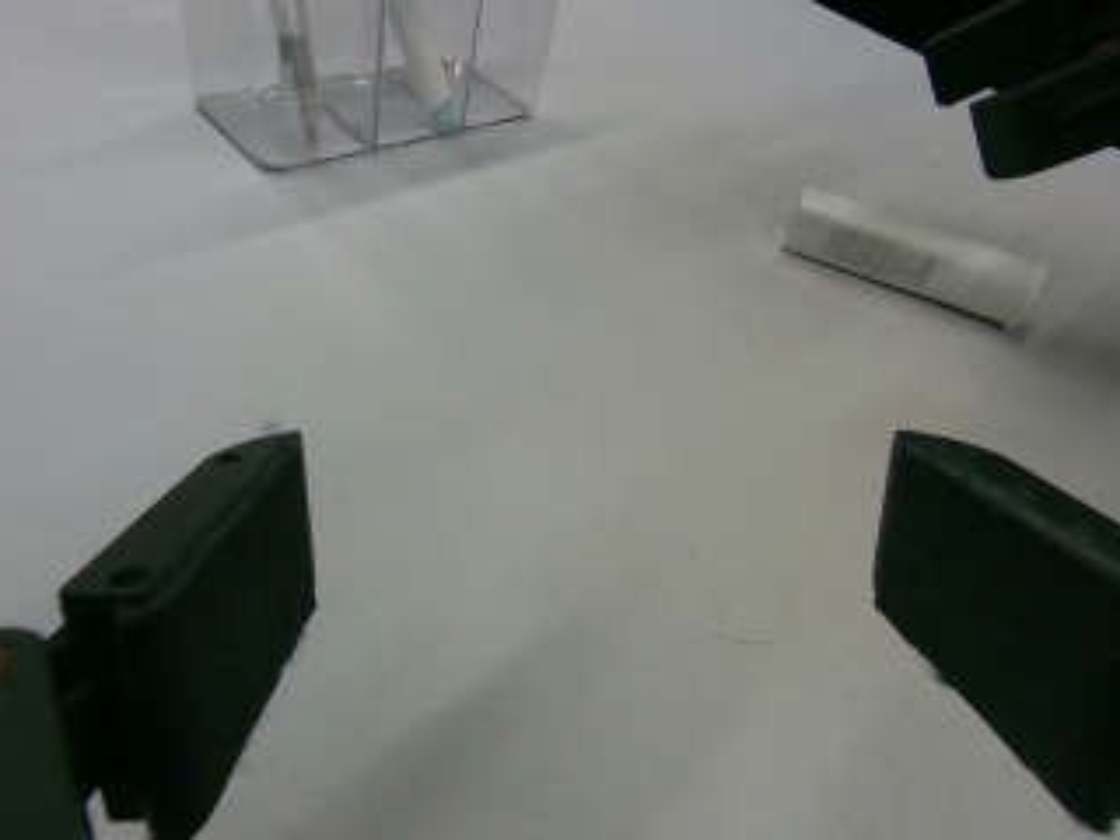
How broad is the tube, in cm? Answer in JSON. Answer: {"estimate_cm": 2.2}
What would a ruler say the tube is, lengthwise, in cm? Answer in JSON. Answer: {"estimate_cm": 9.0}
How far does the camera sit from the tube, in cm? Answer in JSON. Answer: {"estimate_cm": 27.4}
